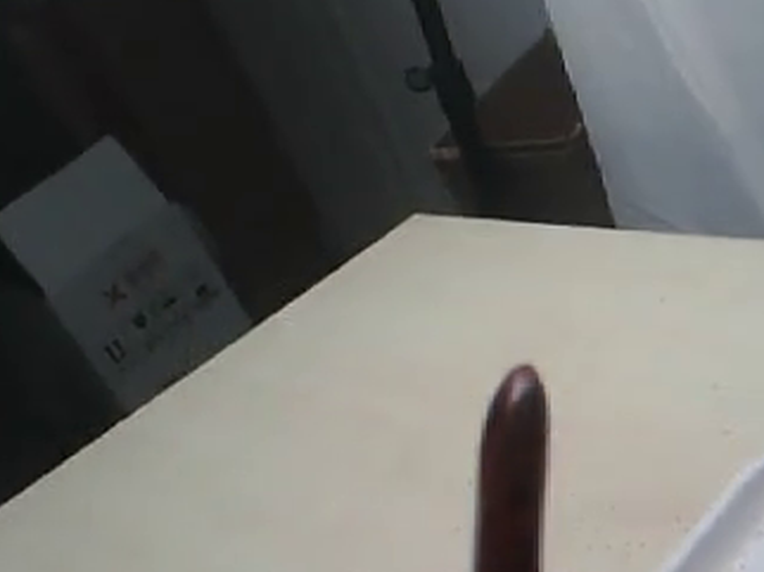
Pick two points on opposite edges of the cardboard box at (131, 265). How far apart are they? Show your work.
True size ≈ 21.5 cm
Edges: (59, 316), (193, 222)
Size in the image = √((193 - 59)² + (316 - 222)²) = 164 px
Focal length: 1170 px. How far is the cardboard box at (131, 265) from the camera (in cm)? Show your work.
Distance = focal length × true size / size in the image = 1170 × 21.5 / 164 = 153.4 cm
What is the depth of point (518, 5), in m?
1.180
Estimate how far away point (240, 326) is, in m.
1.565
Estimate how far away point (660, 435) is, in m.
0.519
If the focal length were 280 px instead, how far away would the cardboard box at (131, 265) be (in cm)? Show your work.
Distance = focal length × true size / size in the image = 280 × 21.5 / 164 = 36.7 cm
